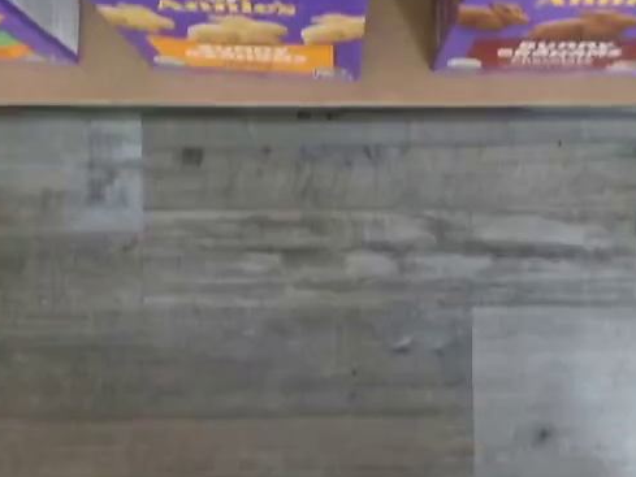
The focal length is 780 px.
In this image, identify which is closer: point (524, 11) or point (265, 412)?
point (524, 11)

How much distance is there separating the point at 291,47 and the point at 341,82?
0.084 m

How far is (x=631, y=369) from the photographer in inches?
22.82

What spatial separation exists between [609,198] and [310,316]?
0.241 metres

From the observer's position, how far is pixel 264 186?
594 millimetres

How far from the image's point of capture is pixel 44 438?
1.929 ft

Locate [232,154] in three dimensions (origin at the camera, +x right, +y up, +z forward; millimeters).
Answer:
(-65, 64, 596)

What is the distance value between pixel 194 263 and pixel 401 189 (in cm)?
16.6

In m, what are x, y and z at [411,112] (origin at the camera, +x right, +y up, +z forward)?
(0.071, 0.095, 0.594)

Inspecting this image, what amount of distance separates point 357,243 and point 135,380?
0.195 m

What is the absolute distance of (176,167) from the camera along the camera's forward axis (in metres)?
0.596

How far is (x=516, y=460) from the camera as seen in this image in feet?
1.897

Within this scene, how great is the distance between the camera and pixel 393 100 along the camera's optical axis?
0.527m

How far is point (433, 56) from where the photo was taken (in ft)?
1.668

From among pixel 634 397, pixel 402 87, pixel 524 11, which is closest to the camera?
pixel 524 11

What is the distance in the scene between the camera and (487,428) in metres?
0.580

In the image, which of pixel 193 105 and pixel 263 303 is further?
pixel 263 303

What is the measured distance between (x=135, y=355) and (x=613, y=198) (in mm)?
376

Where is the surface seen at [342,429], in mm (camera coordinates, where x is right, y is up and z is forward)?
(19, -143, 582)

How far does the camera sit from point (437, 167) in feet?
1.940

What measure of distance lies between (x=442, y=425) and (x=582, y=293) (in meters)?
0.144

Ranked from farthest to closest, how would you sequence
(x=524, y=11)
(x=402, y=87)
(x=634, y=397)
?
(x=634, y=397)
(x=402, y=87)
(x=524, y=11)
